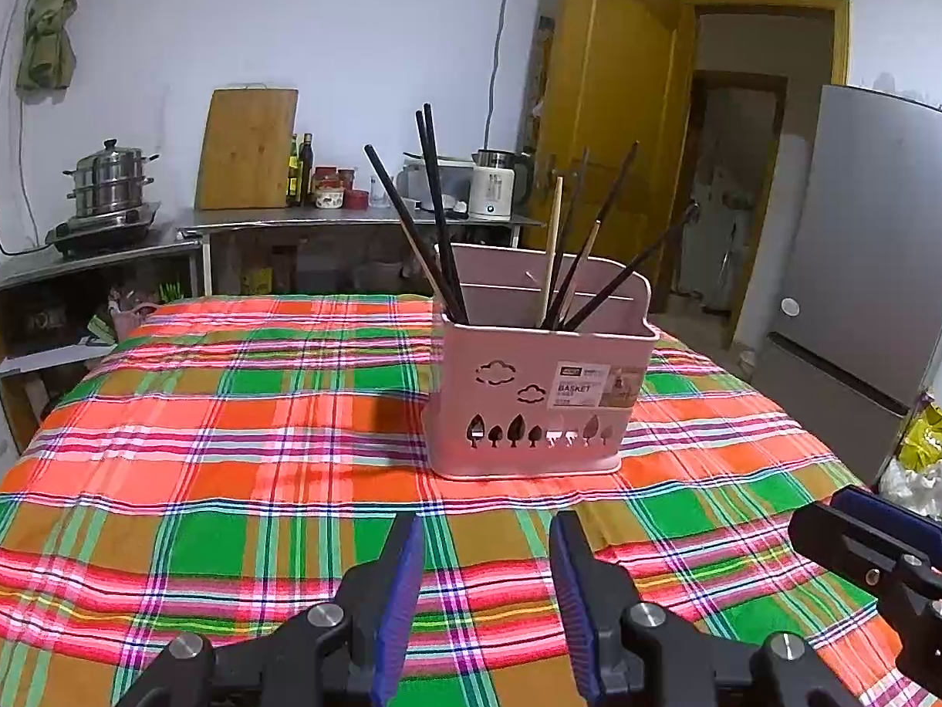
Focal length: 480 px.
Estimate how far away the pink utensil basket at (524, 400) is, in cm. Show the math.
Real size: about 14.3 cm
Opposite edges: (433, 358), (642, 379)
Size in the image = sqrt((642 - 433)^2 + (379 - 358)^2) = 210 px
Depth = focal length * real size / size in the image = 480 * 14.3 / 210 = 32.7 cm
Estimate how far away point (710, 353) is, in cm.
289.0
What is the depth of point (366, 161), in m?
1.564
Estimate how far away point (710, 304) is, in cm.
367.2
